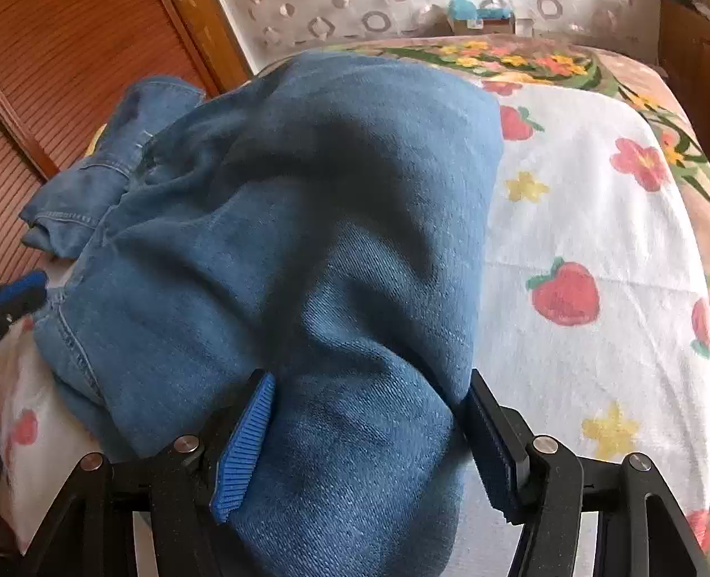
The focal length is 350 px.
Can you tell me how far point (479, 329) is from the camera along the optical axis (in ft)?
0.450

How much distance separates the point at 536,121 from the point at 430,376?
0.208m

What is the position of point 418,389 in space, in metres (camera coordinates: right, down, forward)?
(0.018, 0.028, 0.094)

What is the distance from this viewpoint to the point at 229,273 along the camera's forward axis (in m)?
0.142

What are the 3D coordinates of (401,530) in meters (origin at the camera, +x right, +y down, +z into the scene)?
(0.012, 0.067, 0.079)

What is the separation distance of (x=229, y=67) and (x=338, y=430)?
2260mm

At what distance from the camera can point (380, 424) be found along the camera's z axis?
0.293 feet

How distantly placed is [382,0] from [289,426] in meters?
2.009

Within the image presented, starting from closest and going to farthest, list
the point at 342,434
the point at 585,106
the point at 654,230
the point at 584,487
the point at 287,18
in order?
the point at 584,487 < the point at 342,434 < the point at 654,230 < the point at 585,106 < the point at 287,18

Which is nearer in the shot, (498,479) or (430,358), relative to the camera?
(498,479)

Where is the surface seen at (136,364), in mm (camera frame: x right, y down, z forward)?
(-103, 35, 137)

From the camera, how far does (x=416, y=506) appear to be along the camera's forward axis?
0.083 m

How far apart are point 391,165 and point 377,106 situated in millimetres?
37

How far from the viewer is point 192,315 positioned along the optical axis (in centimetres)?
13.9

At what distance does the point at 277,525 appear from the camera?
0.243ft

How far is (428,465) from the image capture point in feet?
0.288

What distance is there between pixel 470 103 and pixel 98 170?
14.81 inches

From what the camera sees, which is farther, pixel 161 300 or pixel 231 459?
pixel 161 300

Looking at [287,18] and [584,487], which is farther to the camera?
[287,18]

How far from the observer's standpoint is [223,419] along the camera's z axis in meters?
0.084

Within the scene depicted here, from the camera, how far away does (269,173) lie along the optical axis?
0.523ft

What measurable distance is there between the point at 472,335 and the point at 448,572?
8.7 cm

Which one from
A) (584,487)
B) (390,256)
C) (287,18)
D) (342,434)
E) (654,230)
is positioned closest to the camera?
(584,487)
